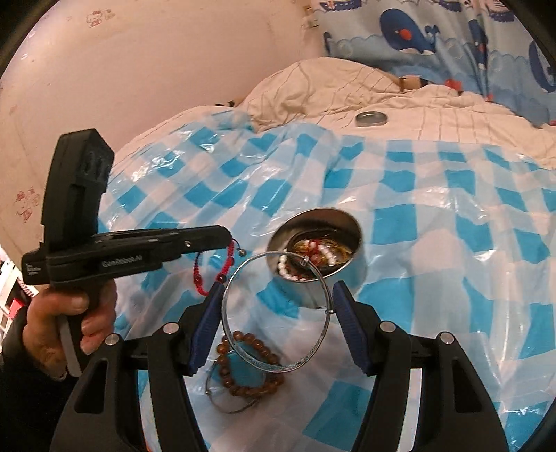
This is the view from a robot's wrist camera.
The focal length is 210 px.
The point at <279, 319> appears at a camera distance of 20.2 centimeters.
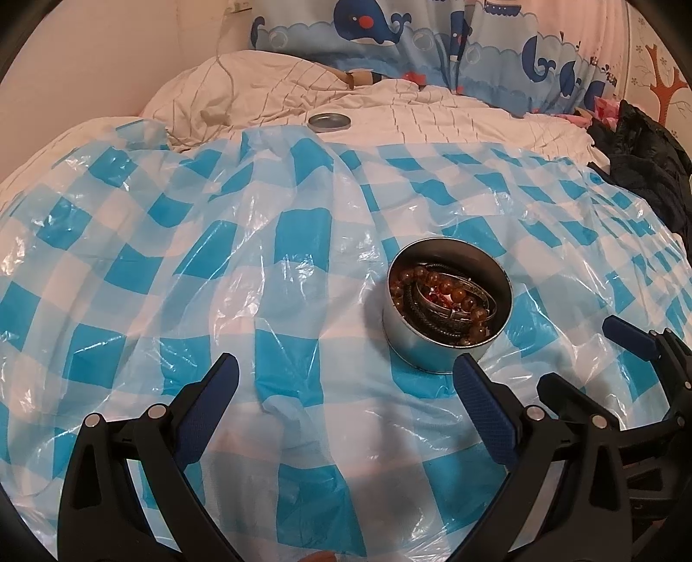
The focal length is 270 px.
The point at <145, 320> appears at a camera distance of 17.9 centimeters.
